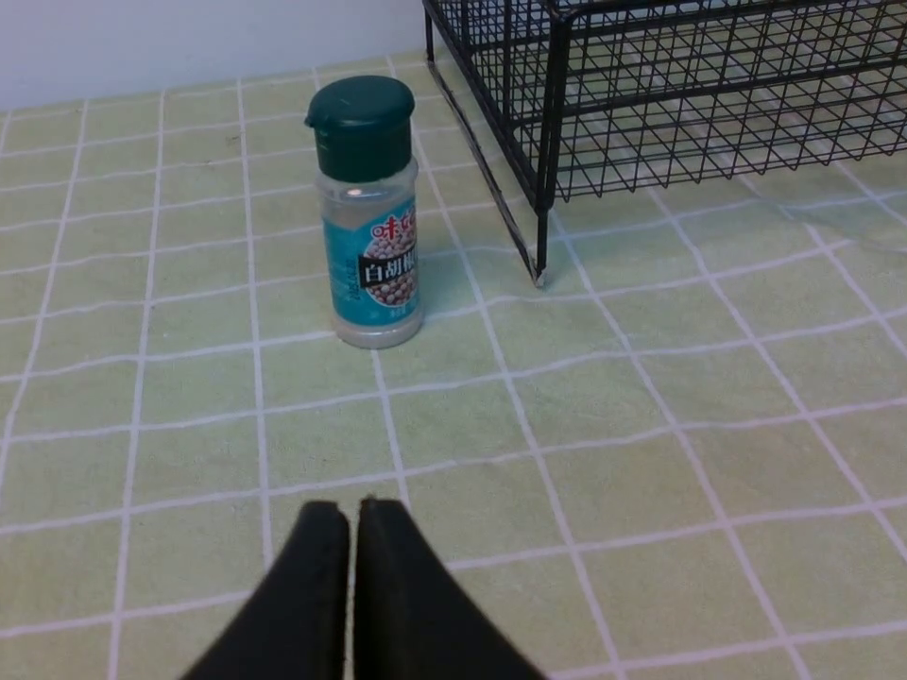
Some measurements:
1. Width across the shaker @ (373, 213), please. Use inches.
1.3
2. Please, the length of the shaker @ (373, 213) in inches?
4.2
3. How far does the shaker @ (373, 213) lie from the point of view of this shot in inches?
11.9
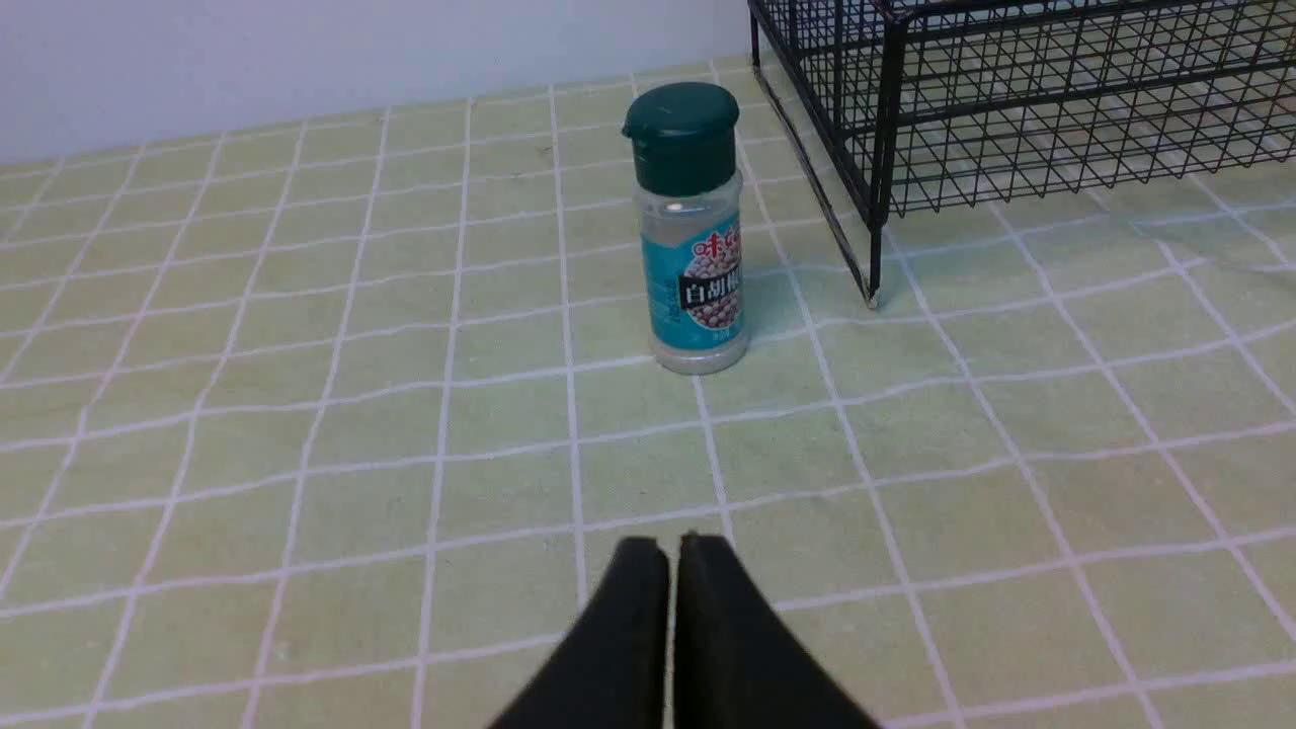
4. Width across the pepper shaker @ (694, 234), please. Use inches.
1.3
5. Please, the length of the pepper shaker @ (694, 234) in inches?
4.2
6. How far does the pepper shaker @ (694, 234) lie from the point of view of this shot in inches?
12.0
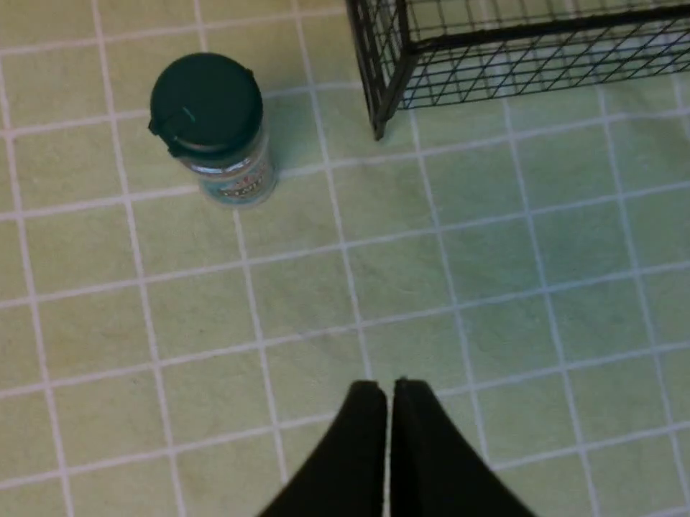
7. How far does the shaker @ (220, 133) lie from the point of view of this shot in inches?
8.3
